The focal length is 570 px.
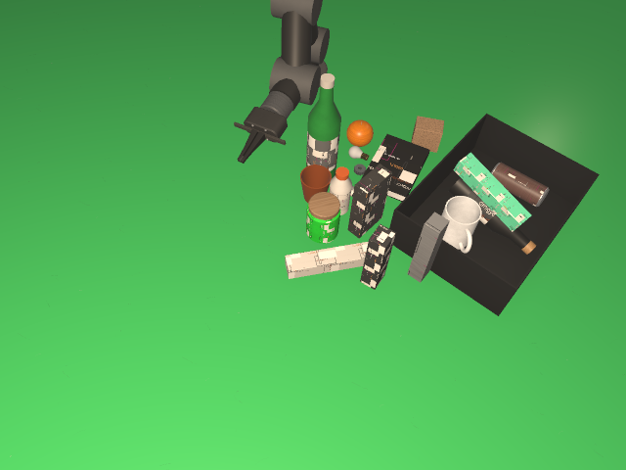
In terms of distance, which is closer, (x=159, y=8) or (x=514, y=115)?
(x=514, y=115)

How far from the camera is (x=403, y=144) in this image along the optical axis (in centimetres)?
148.4

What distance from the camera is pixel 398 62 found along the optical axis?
1704mm

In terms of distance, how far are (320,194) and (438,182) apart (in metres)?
0.329

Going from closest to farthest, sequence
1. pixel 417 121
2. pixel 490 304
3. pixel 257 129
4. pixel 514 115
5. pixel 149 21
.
pixel 490 304 < pixel 257 129 < pixel 417 121 < pixel 514 115 < pixel 149 21

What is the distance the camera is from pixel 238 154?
1.474 metres

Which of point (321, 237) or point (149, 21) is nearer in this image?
point (321, 237)

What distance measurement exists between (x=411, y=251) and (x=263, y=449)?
1.756 ft

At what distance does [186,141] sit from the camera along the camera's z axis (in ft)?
4.894

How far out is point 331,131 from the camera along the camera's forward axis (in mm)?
1284

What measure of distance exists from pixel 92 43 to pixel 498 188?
1.242m

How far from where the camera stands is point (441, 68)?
1696mm

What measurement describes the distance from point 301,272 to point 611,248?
2.425ft

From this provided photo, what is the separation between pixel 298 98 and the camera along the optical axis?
135.3 centimetres

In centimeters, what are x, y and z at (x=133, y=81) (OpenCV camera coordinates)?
(-50.7, -43.2, 161.3)

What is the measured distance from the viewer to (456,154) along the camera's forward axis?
1.393m

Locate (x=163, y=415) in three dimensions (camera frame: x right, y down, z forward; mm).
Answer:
(-285, 345, 1091)

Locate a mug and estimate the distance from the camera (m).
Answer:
(462, 213), 1.337 m

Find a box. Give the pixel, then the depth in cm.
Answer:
[369,200], 123.1 cm
